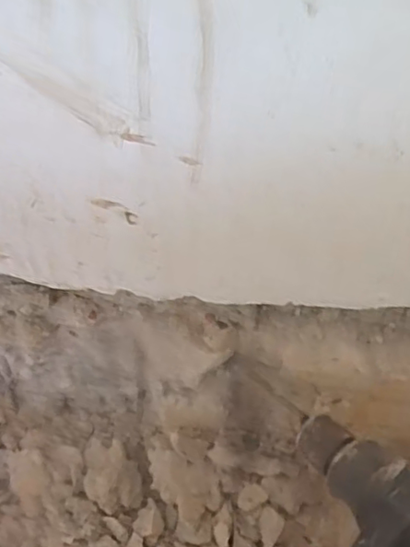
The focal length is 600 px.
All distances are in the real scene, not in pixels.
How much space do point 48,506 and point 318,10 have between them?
1.858 ft

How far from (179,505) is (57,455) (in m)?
0.155

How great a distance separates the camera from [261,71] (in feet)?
1.164

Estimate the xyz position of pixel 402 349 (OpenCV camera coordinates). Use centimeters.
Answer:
(18.5, 7.2, 57.6)

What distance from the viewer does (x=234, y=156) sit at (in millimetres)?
404

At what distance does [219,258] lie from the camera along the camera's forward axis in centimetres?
49.0

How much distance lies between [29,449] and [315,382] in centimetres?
34.2

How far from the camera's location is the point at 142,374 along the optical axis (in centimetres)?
68.2

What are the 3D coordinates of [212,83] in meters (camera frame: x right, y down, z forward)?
(0.004, -0.114, 0.362)

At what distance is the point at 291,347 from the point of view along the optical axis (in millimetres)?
605

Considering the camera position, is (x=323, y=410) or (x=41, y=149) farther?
(x=323, y=410)

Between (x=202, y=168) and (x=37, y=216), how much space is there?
0.142 m

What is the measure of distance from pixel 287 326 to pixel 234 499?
0.228m

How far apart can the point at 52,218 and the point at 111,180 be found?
0.230ft

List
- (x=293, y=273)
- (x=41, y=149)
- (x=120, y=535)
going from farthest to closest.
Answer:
1. (x=120, y=535)
2. (x=293, y=273)
3. (x=41, y=149)

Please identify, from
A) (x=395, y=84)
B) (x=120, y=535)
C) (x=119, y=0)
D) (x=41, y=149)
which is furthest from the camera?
(x=120, y=535)

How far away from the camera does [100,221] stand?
1.520ft

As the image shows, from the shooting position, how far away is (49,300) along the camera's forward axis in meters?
0.594

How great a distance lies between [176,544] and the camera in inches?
26.07

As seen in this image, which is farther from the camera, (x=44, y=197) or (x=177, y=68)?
(x=44, y=197)

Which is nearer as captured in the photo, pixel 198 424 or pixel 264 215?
pixel 264 215

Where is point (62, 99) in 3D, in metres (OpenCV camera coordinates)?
(-0.090, -0.110, 0.377)

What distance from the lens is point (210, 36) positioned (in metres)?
0.339
